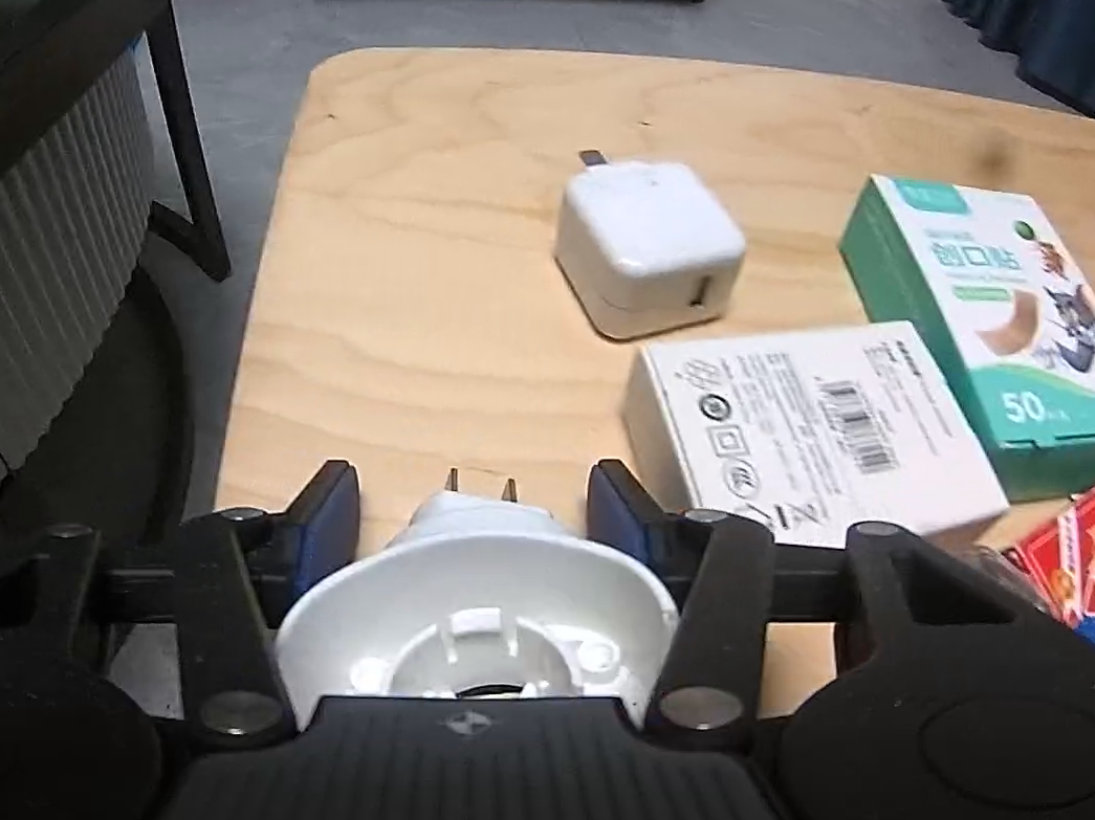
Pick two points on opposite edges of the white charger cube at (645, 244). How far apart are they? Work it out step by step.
Real size ~ 5.1 cm
Opposite edges: (557, 266), (735, 222)
Size in the image = sqrt((735 - 557)**2 + (266 - 222)**2) = 183 px
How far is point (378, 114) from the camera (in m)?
0.28
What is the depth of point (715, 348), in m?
0.17
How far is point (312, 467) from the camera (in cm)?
17.6
